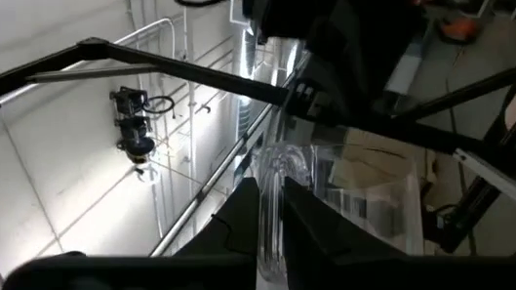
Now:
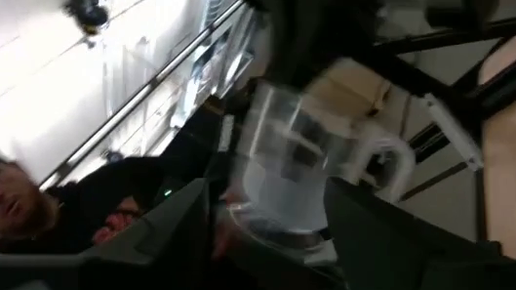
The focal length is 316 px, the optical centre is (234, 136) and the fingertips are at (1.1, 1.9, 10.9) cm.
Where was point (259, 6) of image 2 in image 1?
[285, 106]
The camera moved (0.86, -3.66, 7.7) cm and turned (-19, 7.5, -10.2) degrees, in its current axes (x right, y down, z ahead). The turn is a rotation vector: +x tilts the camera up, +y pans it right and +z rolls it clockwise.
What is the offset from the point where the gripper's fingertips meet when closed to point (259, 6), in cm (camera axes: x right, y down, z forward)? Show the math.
Match in image 1: (285, 106)
Lens distortion: small
Corrected for the turn = (285, 106) rotated by (19, -7.5, 10.2) degrees = (260, 1)
Shift in y = 1 - 6 = -5 px, too small to triangulate
Depth by eye: about 27.4 cm
Right of the camera = (x - centre x) * depth / focal length = (259 - 234) * 27.4 / 316 = 2.2 cm
Down from the camera = (y - centre y) * depth / focal length = (6 - 136) * 27.4 / 316 = -11.3 cm
Offset = (right, down, depth) - fingertips = (2.2, -11.3, 27.4) - (1.1, 1.9, 10.9) = (1.1, -13.2, 16.5) cm
Would the fingertips close on that exact spot? no
